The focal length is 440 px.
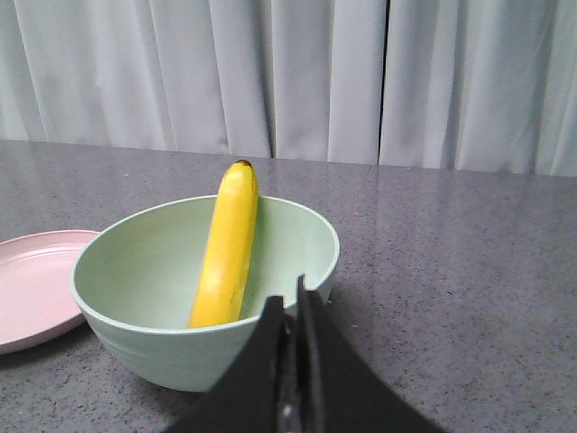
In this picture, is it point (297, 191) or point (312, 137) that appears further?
point (312, 137)

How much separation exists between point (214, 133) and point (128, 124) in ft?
0.629

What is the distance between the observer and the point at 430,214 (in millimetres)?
597

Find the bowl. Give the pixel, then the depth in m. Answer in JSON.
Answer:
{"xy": [136, 262], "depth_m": 0.396}

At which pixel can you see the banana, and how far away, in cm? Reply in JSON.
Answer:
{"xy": [227, 253], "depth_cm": 37.6}

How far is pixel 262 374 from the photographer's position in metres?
0.077

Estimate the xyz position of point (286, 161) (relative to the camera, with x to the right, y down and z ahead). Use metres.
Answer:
(0.001, -0.081, 0.810)

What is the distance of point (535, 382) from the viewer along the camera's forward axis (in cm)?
33.4

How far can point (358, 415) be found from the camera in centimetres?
6.4

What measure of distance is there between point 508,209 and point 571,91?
21.4 cm

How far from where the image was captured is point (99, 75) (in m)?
0.875

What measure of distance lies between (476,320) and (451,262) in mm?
97

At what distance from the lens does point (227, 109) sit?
81.2 cm

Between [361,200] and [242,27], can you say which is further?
[242,27]

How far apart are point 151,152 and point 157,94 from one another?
117 mm

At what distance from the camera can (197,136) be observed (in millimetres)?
863

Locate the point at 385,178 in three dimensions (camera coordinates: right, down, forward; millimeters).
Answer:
(162, -45, 722)

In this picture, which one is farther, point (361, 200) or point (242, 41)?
point (242, 41)

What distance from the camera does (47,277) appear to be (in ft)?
1.590
